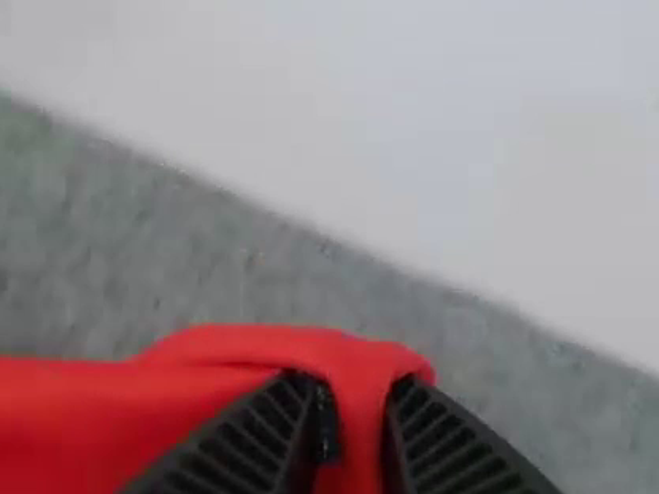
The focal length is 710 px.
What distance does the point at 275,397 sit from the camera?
0.12 metres

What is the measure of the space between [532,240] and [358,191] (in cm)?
8.4

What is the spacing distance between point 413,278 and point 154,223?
115 mm

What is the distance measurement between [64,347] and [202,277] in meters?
0.06

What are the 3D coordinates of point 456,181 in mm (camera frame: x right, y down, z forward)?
(56, -29, 312)

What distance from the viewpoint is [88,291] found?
0.902 ft

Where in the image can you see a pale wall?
[440,18]

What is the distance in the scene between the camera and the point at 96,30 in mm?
305

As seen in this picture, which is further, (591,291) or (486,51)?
(591,291)

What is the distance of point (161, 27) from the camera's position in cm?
29.7

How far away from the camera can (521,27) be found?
0.26 metres

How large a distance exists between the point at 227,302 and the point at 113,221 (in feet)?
0.18

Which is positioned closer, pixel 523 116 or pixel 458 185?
pixel 523 116

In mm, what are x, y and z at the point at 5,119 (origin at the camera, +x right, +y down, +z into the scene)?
(-132, -52, 311)

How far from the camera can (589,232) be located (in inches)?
12.22

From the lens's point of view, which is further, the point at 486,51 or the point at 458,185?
the point at 458,185

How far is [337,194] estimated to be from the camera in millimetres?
334

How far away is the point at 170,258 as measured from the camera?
0.964 ft

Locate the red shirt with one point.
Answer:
[61, 477]
